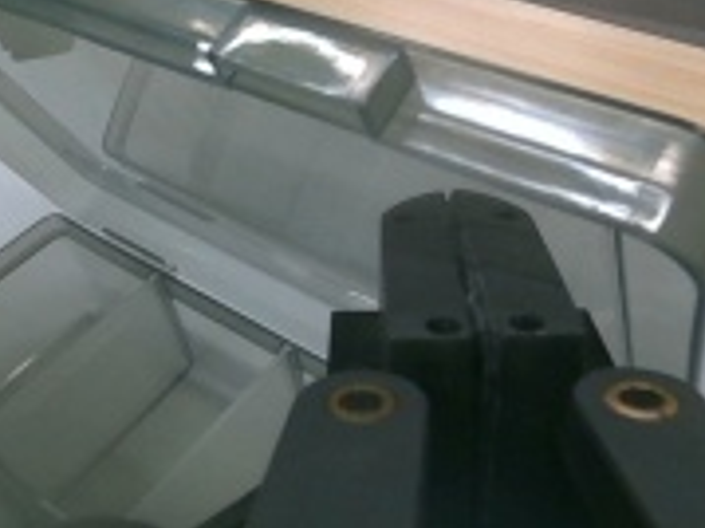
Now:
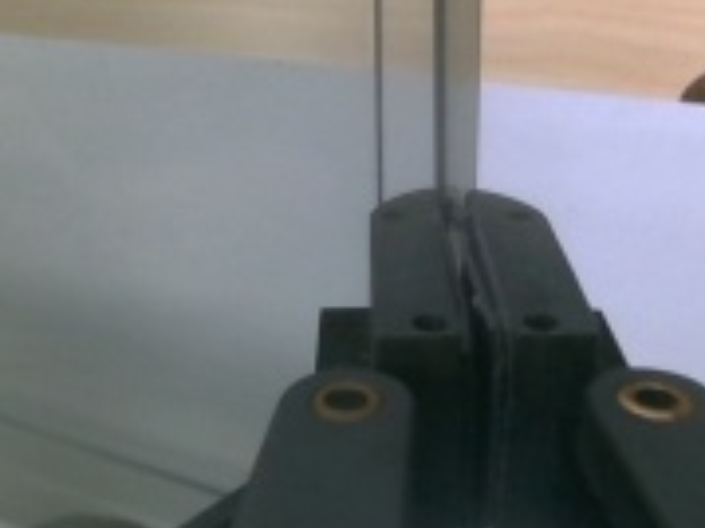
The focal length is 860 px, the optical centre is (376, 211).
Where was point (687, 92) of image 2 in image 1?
out of view
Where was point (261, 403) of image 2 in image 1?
hidden
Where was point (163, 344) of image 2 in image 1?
hidden
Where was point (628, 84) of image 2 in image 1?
out of view
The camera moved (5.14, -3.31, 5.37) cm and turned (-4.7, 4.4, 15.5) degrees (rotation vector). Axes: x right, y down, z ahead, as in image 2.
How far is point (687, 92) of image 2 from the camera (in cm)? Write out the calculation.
Same point in image 1: out of view, so can't triangulate
Estimated depth ≈ 27.4 cm
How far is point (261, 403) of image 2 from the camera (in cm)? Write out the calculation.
Same point in image 1: hidden, so can't triangulate
Estimated depth ≈ 17.1 cm
